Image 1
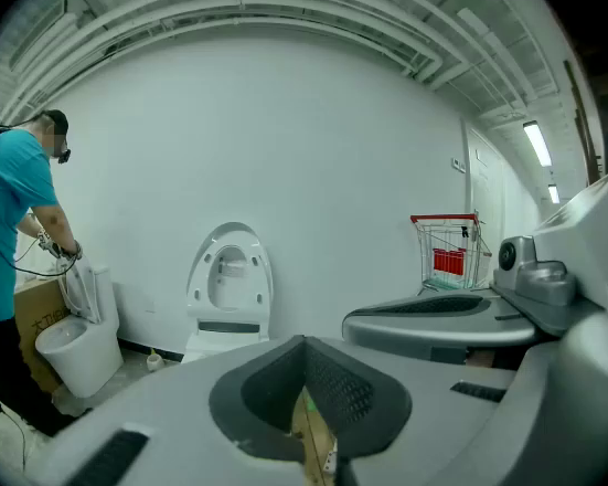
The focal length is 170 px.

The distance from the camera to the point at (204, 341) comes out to 25 in.
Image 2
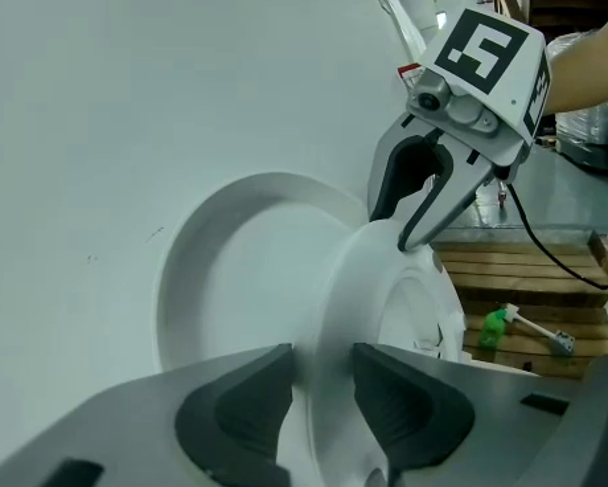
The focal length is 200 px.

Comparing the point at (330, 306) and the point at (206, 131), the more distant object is the point at (206, 131).
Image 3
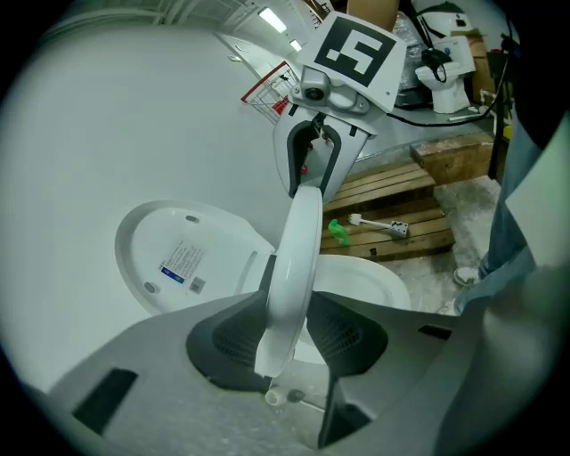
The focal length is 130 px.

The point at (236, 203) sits 26 in from the camera.
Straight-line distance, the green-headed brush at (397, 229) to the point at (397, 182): 14 in.
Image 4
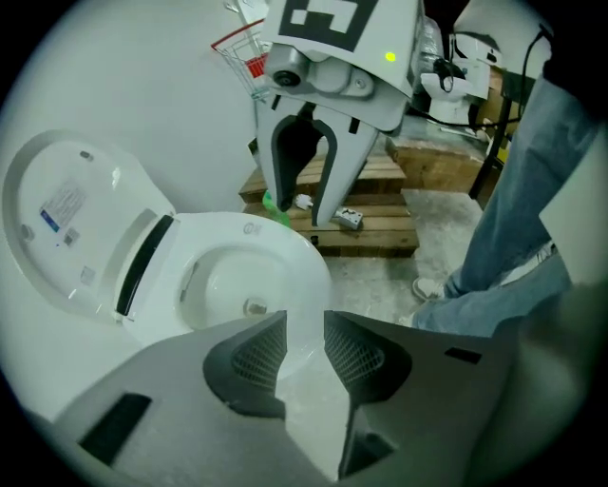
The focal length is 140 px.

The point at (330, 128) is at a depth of 3 in.
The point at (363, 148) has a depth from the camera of 3 in.
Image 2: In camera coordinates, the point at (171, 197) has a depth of 7 in.
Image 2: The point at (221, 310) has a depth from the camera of 6 in.
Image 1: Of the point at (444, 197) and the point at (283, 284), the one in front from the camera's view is the point at (283, 284).
